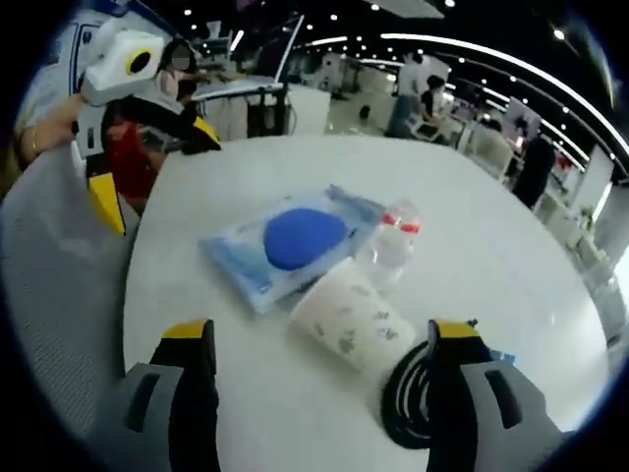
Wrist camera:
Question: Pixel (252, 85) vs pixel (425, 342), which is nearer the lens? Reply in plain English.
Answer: Going with pixel (425, 342).

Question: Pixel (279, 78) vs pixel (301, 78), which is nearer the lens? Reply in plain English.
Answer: Going with pixel (279, 78).

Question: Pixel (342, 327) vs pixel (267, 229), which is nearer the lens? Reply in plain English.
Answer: Going with pixel (342, 327).

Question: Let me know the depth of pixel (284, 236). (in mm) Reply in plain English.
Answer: Looks like 229 millimetres.

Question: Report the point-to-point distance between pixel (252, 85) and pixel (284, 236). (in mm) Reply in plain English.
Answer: Estimated: 514 millimetres.

